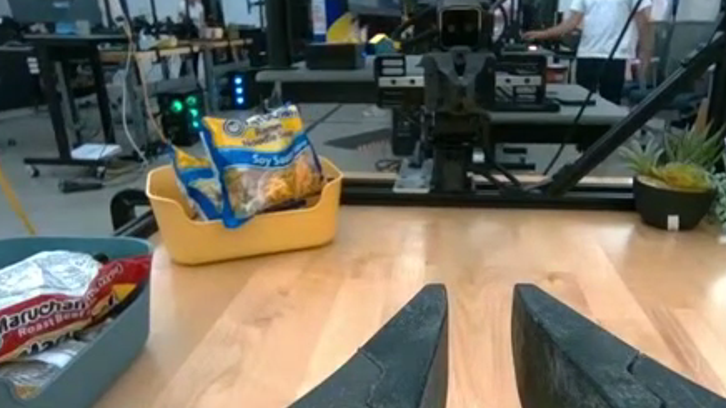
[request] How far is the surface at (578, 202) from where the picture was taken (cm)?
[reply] 71.9 cm
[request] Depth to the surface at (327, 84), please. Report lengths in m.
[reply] 1.133 m
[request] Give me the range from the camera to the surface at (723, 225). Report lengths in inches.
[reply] 24.4 in
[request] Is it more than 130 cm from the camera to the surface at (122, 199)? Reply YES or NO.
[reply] NO
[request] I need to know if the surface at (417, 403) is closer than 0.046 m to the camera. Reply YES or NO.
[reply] NO
